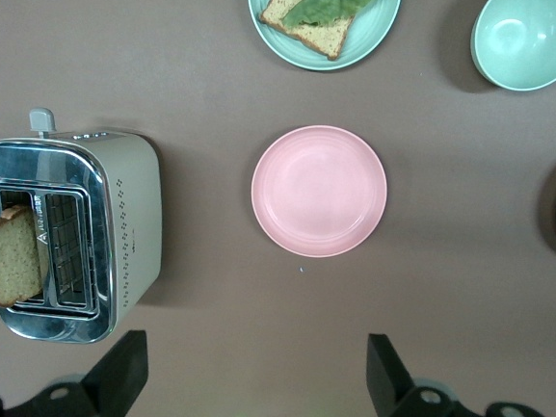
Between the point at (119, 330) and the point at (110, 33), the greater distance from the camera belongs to the point at (119, 330).
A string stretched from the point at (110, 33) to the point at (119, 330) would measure 0.48m.
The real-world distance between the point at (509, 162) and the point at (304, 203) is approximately 0.31m.
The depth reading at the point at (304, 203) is 0.57m.
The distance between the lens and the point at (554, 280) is 0.58m.
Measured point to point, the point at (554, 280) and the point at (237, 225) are 0.51m apart.
